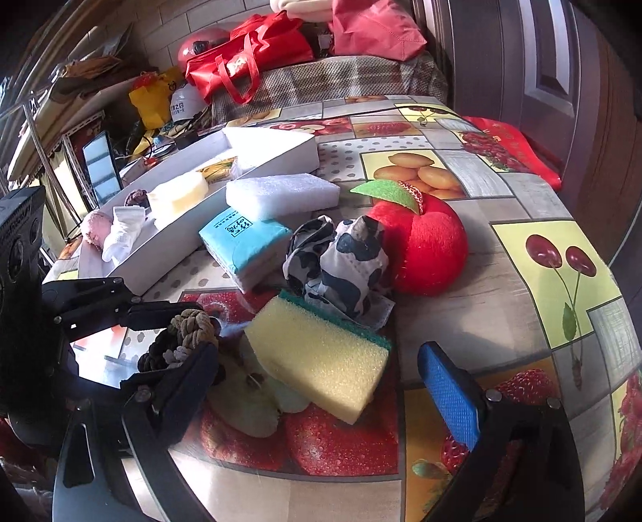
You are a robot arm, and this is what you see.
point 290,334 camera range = 11 cm
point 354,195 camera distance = 23 cm
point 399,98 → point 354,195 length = 43 cm
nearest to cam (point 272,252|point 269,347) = Point 269,347
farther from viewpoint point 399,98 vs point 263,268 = Point 399,98
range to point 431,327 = 13 cm
